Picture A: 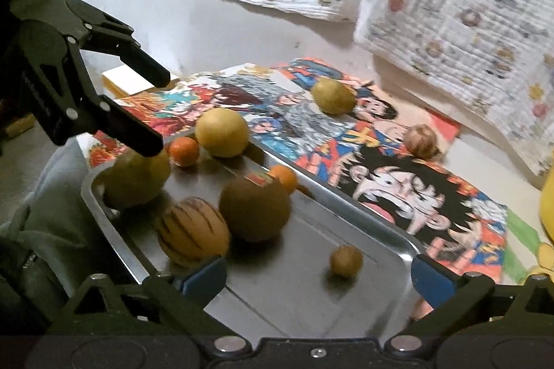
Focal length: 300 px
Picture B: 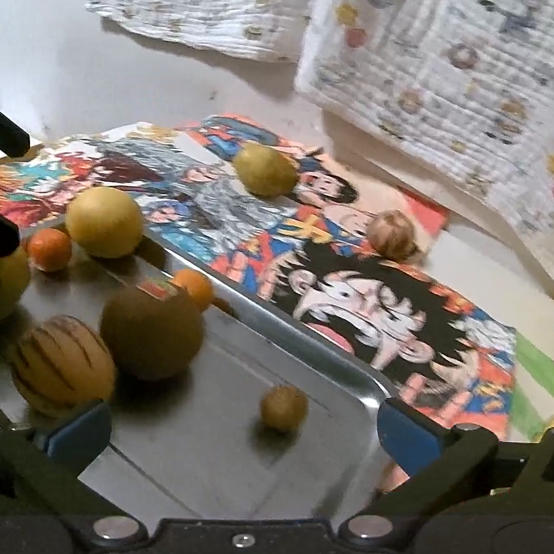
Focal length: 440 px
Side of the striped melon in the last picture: left.
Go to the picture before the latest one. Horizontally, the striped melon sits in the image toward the left.
